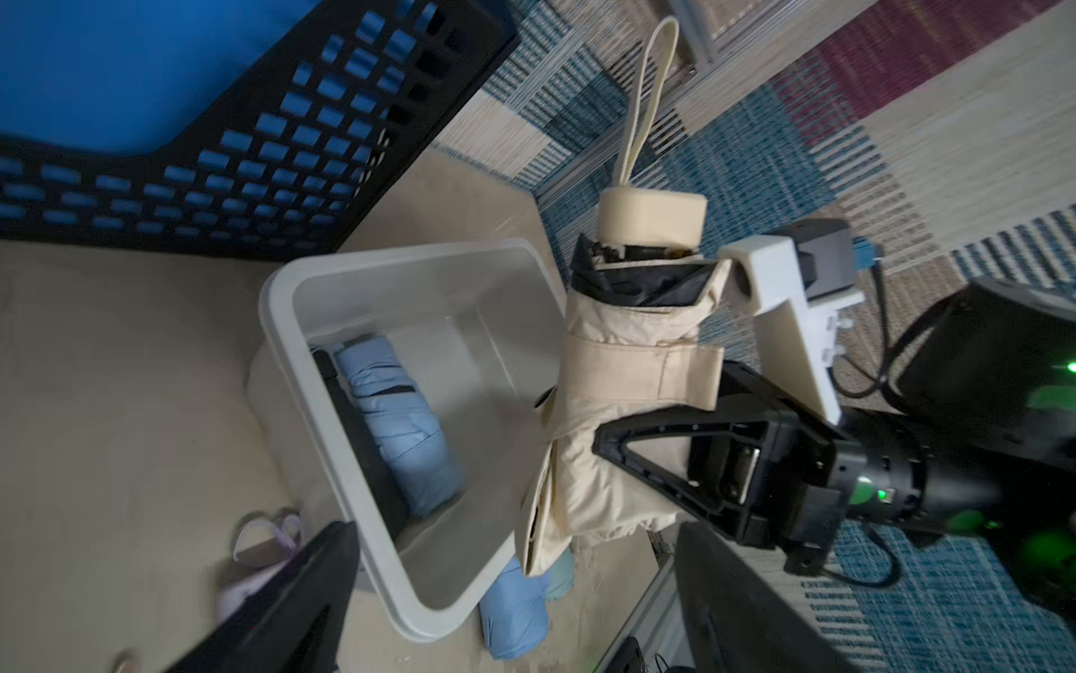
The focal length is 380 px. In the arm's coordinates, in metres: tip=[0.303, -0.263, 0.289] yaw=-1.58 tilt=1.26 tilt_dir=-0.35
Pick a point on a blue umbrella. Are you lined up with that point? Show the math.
Blue umbrella: at (395, 420)
Where the gripper would land if lowered vertically: (234, 591)
Error right in the image ~ 0.072 m
Error up in the image ~ 0.123 m
Image right, in the arm's axes = (cos(yaw), sin(yaw)) = (cos(-1.58), sin(-1.58)) = (-0.009, -1.000)
Image up, in the arm's axes = (-sin(yaw), cos(yaw)) = (1.000, -0.009)
Move = error right * image right + error up * image up = 0.072 * (-0.009, -1.000) + 0.123 * (1.000, -0.009) = (0.122, -0.073) m
New position = tip + move = (0.303, -0.263) + (0.122, -0.073) = (0.425, -0.336) m
Length of the move = sqrt(0.122**2 + (-0.073)**2) = 0.142 m
Lined up (within 0.02 m)? 0.142 >= 0.02, so no
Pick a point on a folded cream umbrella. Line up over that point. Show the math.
Folded cream umbrella: at (629, 373)
Where the gripper would land if lowered vertically: (234, 591)
Error right in the image ~ 0.073 m
Error up in the image ~ 0.075 m
Image right, in the arm's axes = (cos(yaw), sin(yaw)) = (cos(-1.58), sin(-1.58)) = (-0.009, -1.000)
Image up, in the arm's axes = (-sin(yaw), cos(yaw)) = (1.000, -0.009)
Move = error right * image right + error up * image up = 0.073 * (-0.009, -1.000) + 0.075 * (1.000, -0.009) = (0.074, -0.074) m
New position = tip + move = (0.303, -0.263) + (0.074, -0.074) = (0.377, -0.337) m
Length of the move = sqrt(0.074**2 + (-0.074)**2) = 0.105 m
Lined up before moving (within 0.02 m)? 0.105 >= 0.02, so no
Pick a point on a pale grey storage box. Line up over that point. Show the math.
Pale grey storage box: at (278, 327)
Where the gripper would land if lowered vertically: (234, 591)
Error right in the image ~ -0.052 m, ignoring height (the point only appears right of the landing spot because of the viewpoint)
Error up in the image ~ 0.101 m
Image right, in the arm's axes = (cos(yaw), sin(yaw)) = (cos(-1.58), sin(-1.58)) = (-0.009, -1.000)
Image up, in the arm's axes = (-sin(yaw), cos(yaw)) = (1.000, -0.009)
Move = error right * image right + error up * image up = -0.052 * (-0.009, -1.000) + 0.101 * (1.000, -0.009) = (0.101, 0.051) m
New position = tip + move = (0.303, -0.263) + (0.101, 0.051) = (0.404, -0.212) m
Length of the move = sqrt(0.101**2 + 0.051**2) = 0.113 m
Lined up before moving (within 0.02 m)? 0.113 >= 0.02, so no
